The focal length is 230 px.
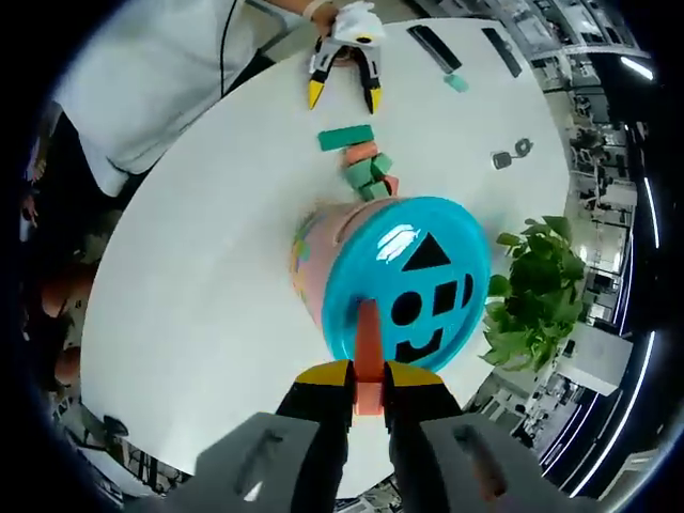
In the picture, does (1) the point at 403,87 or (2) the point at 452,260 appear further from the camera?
(1) the point at 403,87

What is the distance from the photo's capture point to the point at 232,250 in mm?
291

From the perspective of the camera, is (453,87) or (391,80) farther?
(453,87)

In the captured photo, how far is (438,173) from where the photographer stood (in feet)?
1.41

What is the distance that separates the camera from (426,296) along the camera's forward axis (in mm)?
209

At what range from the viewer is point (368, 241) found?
163 mm

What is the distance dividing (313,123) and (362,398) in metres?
0.36

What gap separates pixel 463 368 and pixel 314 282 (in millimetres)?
664

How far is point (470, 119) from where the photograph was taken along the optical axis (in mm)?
450

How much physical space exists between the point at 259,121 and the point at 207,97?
0.529 ft

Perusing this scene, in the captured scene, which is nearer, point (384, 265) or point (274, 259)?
point (384, 265)

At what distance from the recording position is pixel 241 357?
0.32 metres

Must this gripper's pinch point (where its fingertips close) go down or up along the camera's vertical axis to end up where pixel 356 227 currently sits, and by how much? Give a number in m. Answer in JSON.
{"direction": "up", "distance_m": 0.083}

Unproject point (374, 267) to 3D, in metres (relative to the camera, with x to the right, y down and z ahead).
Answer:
(0.011, 0.005, 0.174)

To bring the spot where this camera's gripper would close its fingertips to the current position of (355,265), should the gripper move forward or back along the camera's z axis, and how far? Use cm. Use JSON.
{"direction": "forward", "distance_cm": 3.5}

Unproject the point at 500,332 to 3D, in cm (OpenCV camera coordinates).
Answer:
(28.8, 14.7, 38.0)

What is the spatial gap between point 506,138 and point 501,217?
27.5 centimetres

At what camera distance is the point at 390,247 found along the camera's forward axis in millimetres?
176

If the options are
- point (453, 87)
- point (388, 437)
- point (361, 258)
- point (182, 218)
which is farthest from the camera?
point (388, 437)

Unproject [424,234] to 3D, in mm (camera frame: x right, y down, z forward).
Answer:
(57, -24, 191)

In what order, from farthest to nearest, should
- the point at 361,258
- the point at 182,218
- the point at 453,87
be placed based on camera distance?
the point at 453,87, the point at 182,218, the point at 361,258

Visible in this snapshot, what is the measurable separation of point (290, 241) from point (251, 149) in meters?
0.15

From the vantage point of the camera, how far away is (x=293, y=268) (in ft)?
1.02

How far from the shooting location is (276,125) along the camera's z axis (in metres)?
0.28

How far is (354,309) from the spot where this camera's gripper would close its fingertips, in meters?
0.05

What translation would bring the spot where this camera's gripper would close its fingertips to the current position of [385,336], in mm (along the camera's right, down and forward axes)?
(12, 13, 70)

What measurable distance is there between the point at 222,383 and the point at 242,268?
8.85 inches
